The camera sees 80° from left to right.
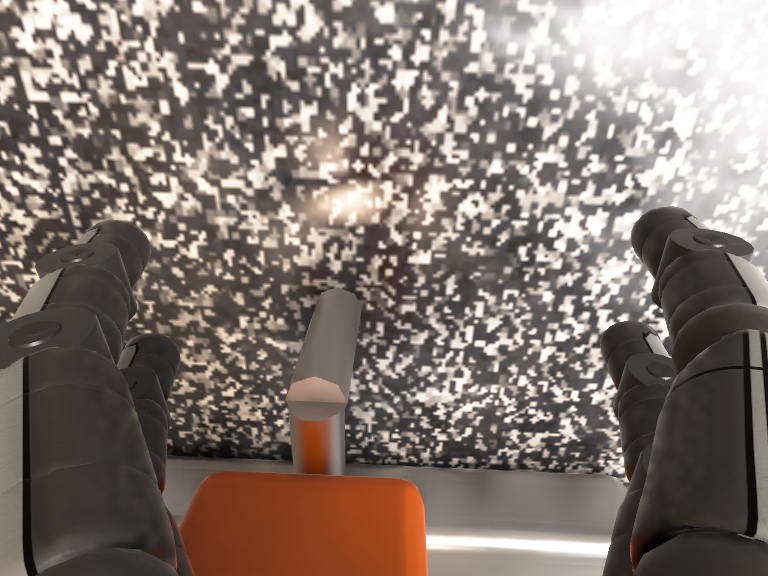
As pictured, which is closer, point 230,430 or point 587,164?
point 587,164

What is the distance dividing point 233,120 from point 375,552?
161 millimetres

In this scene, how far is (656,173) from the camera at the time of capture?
18.8 centimetres

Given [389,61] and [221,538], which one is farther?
[389,61]

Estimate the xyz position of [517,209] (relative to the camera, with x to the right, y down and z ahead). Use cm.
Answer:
(5.7, -3.4, 19.7)

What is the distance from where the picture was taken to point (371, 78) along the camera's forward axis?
17.5 cm

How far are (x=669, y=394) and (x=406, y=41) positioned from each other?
0.495 ft

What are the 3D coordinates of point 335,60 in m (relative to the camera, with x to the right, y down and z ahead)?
(-0.018, -0.086, 0.173)

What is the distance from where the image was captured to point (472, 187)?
0.193 meters

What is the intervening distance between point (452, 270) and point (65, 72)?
175 mm

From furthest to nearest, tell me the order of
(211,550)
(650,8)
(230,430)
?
1. (230,430)
2. (650,8)
3. (211,550)

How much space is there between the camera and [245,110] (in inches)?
7.16

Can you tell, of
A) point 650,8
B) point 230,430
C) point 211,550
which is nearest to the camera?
point 211,550

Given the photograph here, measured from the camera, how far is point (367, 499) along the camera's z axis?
0.435ft

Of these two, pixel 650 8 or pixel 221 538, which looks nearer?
pixel 221 538

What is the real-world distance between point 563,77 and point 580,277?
0.284ft

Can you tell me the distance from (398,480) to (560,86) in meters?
0.153

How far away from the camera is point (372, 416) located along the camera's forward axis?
9.95 inches

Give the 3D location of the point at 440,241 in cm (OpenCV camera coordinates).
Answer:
(2.5, -2.1, 20.5)

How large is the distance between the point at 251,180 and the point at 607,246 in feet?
0.518

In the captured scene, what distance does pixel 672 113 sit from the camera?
0.583 ft

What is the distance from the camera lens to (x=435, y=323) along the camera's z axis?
224 mm

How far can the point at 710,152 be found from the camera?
0.184 metres
